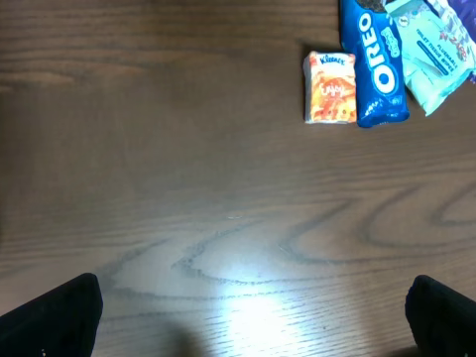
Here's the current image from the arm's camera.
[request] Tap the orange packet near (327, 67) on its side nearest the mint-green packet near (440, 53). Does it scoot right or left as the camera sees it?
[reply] left
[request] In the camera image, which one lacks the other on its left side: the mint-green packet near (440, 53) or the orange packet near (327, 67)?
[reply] the orange packet
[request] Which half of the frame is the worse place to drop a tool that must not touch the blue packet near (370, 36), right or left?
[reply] right
